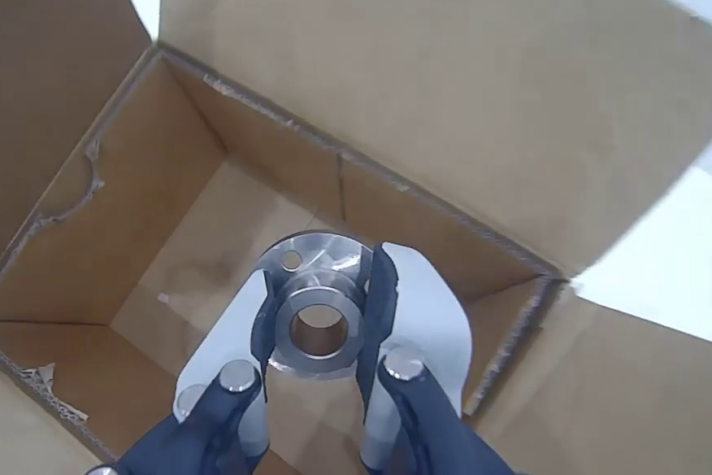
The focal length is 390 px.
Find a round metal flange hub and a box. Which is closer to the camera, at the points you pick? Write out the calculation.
Round metal flange hub: pixel (315, 272), depth ≈ 13.0 cm
Box: pixel (373, 57), depth ≈ 18.8 cm
Compare the depths: 13.0 < 18.8
Answer: round metal flange hub
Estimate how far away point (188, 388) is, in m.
0.088
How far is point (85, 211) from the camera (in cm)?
28.5
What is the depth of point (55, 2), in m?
0.185
